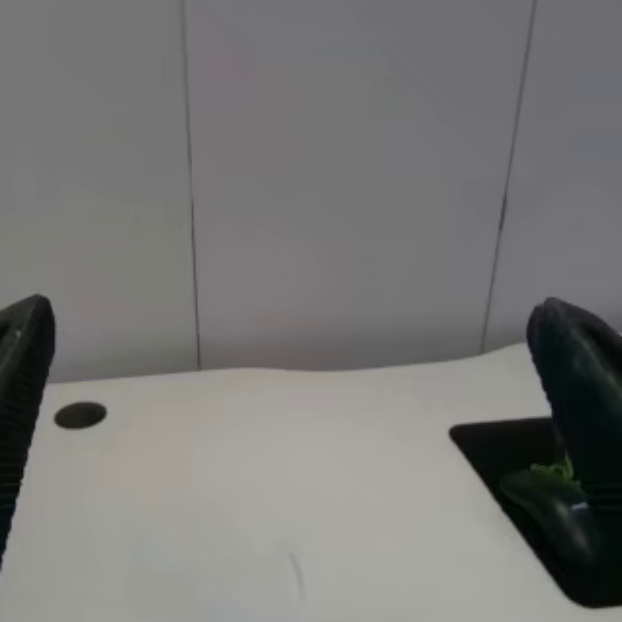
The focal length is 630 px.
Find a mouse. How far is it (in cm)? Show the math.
Pixel: (548, 495)
Opposite edges: (525, 470), (601, 562)
Size in pixels = √((601 - 525)² + (562 - 470)²) = 119 px
True size ≈ 10.6 cm
Depth = focal length · true size / size in pixels = 630 · 10.6 / 119 = 56.1 cm
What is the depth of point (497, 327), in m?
0.896
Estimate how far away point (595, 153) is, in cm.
82.6
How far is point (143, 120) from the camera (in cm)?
71.6
